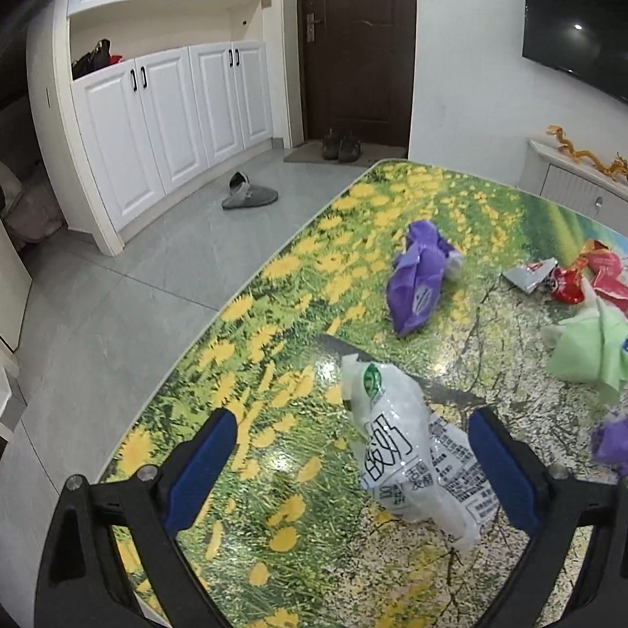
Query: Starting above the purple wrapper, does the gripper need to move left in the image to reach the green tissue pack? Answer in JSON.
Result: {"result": "no"}
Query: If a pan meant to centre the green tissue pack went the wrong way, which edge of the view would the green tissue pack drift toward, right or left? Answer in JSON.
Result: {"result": "right"}
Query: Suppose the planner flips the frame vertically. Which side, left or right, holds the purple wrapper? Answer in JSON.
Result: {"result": "right"}
